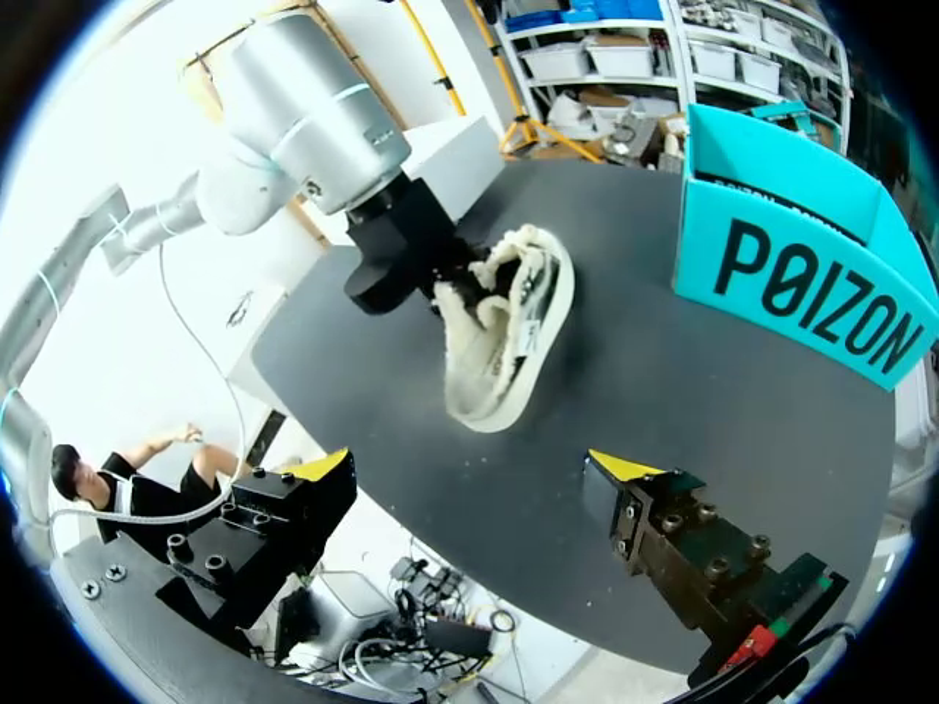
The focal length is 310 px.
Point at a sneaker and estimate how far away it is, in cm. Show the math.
Pixel: (506, 351)
Edge pixels: (434, 296), (549, 348)
Span in pixels = √((549 - 434)² + (348 - 296)²) = 126 px
True span ≈ 12.4 cm
Distance from the camera = focal length · true span / span in pixels = 310 · 12.4 / 126 = 30.5 cm
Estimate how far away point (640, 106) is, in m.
1.391
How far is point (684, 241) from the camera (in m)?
0.242
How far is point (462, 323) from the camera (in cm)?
31.3
